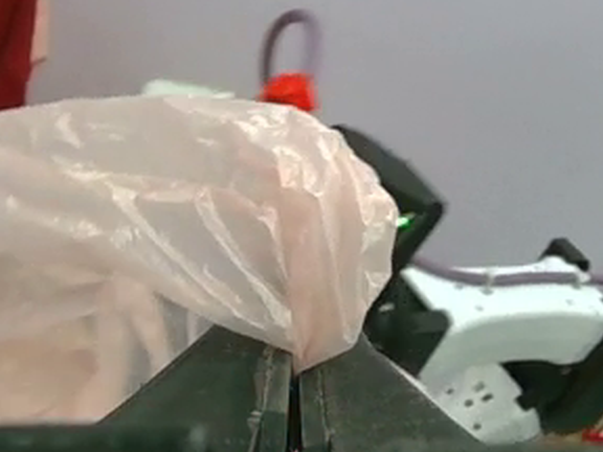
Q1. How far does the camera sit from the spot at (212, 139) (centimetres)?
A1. 11.9 centimetres

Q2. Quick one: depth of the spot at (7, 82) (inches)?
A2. 28.8 inches

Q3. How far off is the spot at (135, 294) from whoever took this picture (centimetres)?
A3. 11.7 centimetres

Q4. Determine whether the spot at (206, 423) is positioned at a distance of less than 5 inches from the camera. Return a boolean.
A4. true

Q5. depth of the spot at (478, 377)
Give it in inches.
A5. 26.5 inches

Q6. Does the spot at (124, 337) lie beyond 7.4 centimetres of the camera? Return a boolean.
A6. true

